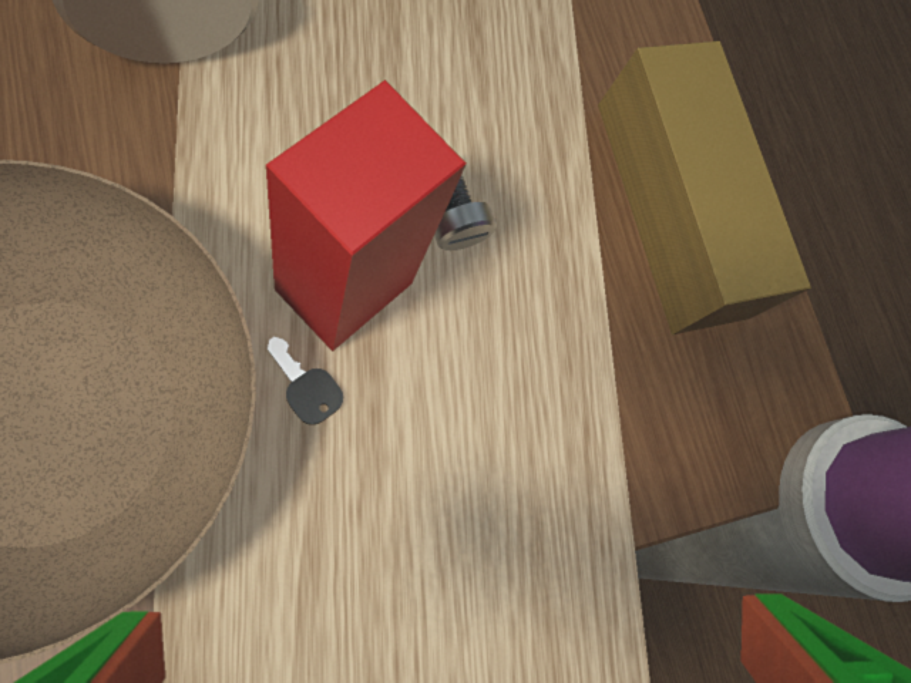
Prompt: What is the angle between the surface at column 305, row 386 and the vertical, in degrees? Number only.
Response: 90

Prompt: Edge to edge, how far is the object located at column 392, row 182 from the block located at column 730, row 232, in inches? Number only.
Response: 5.0

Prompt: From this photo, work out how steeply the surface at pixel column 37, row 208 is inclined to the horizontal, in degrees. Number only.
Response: 62

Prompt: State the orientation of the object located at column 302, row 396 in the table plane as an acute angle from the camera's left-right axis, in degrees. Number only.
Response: 51

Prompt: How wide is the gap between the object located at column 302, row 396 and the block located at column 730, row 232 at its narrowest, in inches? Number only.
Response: 6.8

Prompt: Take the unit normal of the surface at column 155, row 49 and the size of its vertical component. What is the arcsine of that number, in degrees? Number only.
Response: 0

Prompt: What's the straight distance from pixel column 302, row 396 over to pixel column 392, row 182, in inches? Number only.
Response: 5.1

